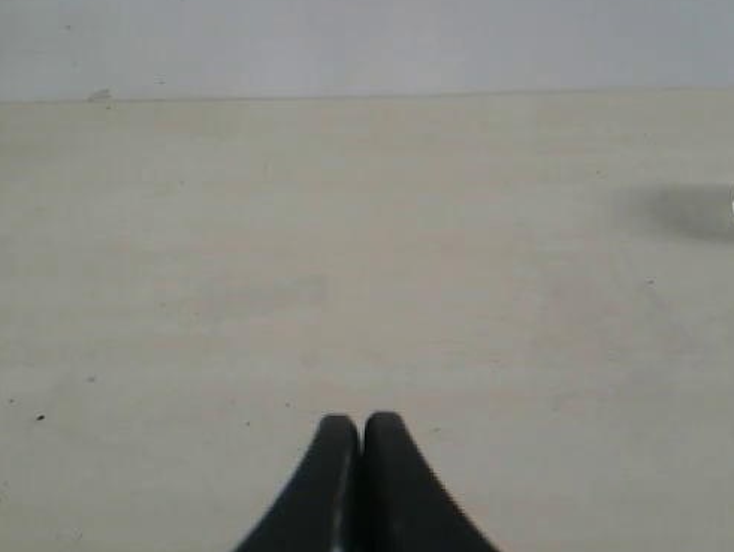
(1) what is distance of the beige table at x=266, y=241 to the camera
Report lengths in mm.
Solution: 497 millimeters.
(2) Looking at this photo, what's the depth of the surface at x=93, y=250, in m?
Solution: 0.487 meters.
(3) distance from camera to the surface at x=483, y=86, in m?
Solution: 0.704 meters.
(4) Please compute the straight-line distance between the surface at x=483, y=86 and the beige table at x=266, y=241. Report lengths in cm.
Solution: 31.7 centimeters.
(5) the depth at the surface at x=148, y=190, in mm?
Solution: 556 millimeters.
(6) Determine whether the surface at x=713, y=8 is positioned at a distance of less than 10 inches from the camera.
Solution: Nope.
